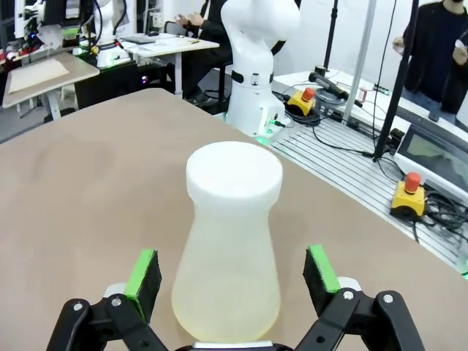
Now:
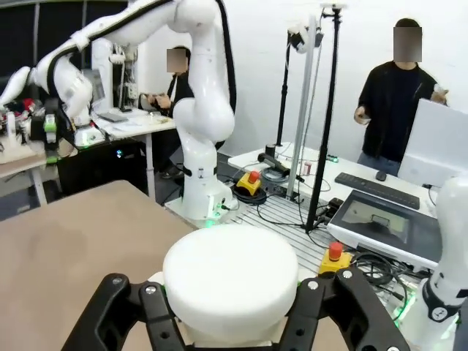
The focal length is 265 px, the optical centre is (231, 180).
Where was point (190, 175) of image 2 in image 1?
[241, 81]
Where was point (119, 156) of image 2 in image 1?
[144, 81]
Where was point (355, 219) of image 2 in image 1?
[420, 153]
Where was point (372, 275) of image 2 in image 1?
[441, 216]
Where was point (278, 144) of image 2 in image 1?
[326, 69]
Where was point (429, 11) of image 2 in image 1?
out of view
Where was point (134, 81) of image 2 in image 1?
[159, 10]
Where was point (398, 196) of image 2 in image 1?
[453, 139]
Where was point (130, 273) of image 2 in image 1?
[174, 191]
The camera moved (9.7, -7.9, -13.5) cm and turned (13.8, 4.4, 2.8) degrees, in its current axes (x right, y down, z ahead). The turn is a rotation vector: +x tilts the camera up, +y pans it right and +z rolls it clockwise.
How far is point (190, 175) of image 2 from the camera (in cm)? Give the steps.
In image 1: (241, 81)
Lens distortion: too large to triangulate
Depth by eye ≈ 85.5 cm
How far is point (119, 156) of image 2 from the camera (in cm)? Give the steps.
In image 1: (144, 81)
Lens distortion: too large to triangulate
Depth by eye ≈ 260.2 cm
